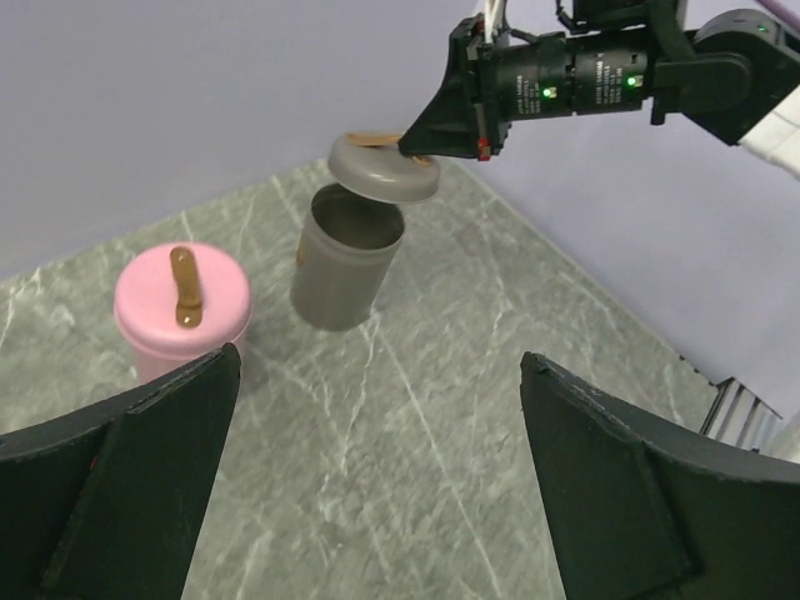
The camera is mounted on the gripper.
If I'm looking through this camera, how far away is the grey lid? Answer in a sentence.
Answer:
The distance between the lens and the grey lid is 43.6 cm.
Give the horizontal offset in the image from the fingertips to the brown strap at pixel (184, 265). Answer in a sentence.
Answer:
The left-right offset of the brown strap at pixel (184, 265) with respect to the end effector is 17.8 cm left.
how far is the pink container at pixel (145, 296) away from the gripper tips
Answer in a sentence.
Answer:
Right now, the pink container is 31.2 cm from the gripper tips.
Project the fingertip-to-brown strap at pixel (184, 265) vector onto the approach axis: how long is it? Answer in a sentence.
Answer:
Along where the gripper points, the separation between its tips and the brown strap at pixel (184, 265) is 20.4 cm.
